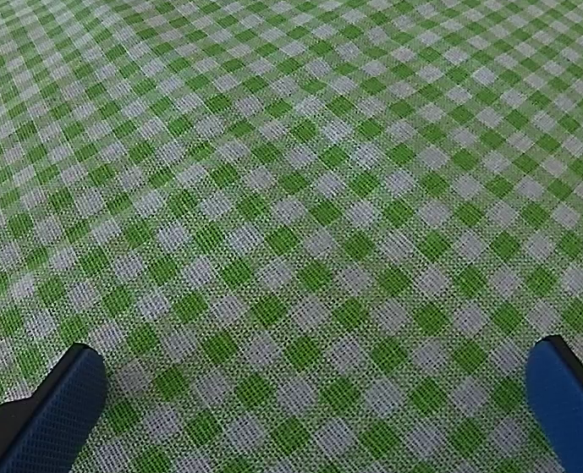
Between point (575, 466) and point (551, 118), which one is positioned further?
point (551, 118)

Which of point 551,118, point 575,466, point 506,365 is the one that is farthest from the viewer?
point 551,118

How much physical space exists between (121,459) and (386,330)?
0.063m

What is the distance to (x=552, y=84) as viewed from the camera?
5.99 inches

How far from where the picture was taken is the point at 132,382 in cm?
10.7

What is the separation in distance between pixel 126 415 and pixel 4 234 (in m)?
0.064

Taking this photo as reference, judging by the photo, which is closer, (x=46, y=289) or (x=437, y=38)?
(x=46, y=289)

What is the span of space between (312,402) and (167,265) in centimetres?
4.7

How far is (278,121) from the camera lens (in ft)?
0.479

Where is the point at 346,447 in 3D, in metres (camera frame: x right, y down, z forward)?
(0.011, 0.042, 0.098)

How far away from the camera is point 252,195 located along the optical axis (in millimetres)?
132

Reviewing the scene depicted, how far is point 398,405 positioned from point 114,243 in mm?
78

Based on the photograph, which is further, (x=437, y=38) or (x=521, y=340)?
(x=437, y=38)

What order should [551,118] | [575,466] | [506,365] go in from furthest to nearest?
[551,118] → [506,365] → [575,466]

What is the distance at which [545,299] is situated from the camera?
11.2 centimetres

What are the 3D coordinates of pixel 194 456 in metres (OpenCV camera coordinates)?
(-0.020, 0.045, 0.098)

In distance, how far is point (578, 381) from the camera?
8.0cm

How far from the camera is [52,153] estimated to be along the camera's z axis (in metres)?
0.144

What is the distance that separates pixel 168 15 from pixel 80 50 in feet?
0.117

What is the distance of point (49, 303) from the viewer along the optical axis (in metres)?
0.118

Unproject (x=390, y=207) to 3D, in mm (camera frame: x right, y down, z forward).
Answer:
(25, -7, 129)

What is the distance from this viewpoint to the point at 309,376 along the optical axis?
0.106 meters

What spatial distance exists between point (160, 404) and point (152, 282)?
0.030 metres
